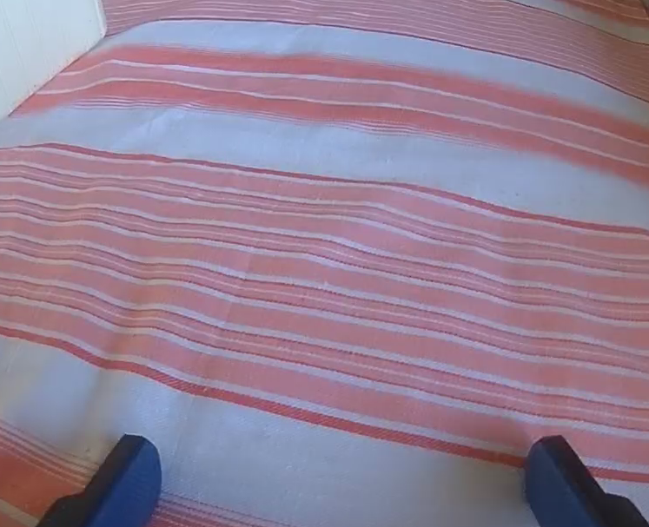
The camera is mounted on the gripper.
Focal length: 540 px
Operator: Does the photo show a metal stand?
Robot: no
Operator: At which pixel can you see the striped cloth, and how far away, in m? Not visible? Then just say "None".
Robot: column 394, row 145, 0.182 meters
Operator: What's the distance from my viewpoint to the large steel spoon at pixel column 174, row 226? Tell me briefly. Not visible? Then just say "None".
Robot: None
